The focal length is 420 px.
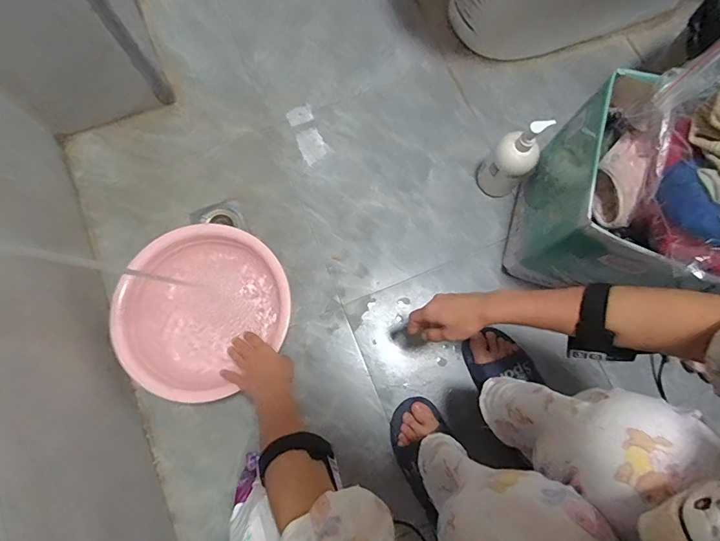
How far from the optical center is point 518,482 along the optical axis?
0.319 m

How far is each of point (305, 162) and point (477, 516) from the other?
68.7 centimetres

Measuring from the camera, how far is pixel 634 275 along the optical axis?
57.4 cm

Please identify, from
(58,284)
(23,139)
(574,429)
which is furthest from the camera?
(23,139)

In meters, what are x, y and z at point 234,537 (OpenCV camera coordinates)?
(-0.146, 0.309, 0.487)

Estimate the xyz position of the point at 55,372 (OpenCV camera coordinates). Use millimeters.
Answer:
(-406, 136, 560)

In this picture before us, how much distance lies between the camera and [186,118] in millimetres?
843

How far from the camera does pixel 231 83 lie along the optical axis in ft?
2.825

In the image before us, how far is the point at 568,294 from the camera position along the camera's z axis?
46.0 cm

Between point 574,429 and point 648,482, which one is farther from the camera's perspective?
point 574,429

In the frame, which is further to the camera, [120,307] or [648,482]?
[120,307]

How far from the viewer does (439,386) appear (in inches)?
29.43

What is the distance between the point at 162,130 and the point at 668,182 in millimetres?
852

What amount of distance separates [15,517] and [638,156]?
2.771 feet

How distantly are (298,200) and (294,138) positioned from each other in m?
0.133

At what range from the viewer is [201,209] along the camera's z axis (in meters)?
0.810

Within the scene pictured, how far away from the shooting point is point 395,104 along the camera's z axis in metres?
0.860

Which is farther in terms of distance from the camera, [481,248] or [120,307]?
[481,248]

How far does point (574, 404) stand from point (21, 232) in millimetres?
709

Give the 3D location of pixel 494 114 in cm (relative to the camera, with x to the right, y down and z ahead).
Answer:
(27.8, -32.4, 87.0)

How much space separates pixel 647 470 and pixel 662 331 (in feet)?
0.564

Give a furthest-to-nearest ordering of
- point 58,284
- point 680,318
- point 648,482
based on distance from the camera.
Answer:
point 58,284, point 680,318, point 648,482

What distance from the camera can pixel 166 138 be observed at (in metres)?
0.838
